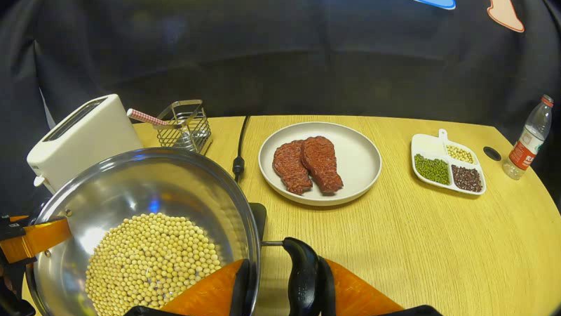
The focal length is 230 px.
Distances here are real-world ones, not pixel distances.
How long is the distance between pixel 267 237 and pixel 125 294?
197 mm

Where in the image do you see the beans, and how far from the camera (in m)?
[149,260], 0.175 m

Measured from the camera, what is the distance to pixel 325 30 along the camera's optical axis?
0.413 metres

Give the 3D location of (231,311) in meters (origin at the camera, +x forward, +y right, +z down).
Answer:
(0.075, -0.022, 0.075)

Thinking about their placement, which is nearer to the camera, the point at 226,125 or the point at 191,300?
the point at 191,300

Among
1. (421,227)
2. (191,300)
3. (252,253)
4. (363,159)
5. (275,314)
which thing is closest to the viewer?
(191,300)

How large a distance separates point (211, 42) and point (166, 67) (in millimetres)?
146

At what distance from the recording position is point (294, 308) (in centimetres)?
9.0

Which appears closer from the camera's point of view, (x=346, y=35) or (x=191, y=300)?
(x=191, y=300)

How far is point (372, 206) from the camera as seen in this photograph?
0.310 meters

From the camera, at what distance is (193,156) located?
0.205m

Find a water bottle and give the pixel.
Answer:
(526,137)

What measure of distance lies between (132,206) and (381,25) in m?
0.592

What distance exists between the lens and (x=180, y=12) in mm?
390

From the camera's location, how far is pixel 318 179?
1.095 ft

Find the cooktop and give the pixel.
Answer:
(257, 215)

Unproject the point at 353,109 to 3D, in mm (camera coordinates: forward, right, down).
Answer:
(531, 183, -138)

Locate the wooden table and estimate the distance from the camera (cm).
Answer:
(428, 245), 24.0 cm

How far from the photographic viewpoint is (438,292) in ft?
0.587

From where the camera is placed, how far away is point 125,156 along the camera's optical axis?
0.710 ft

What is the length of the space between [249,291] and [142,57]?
0.644 m
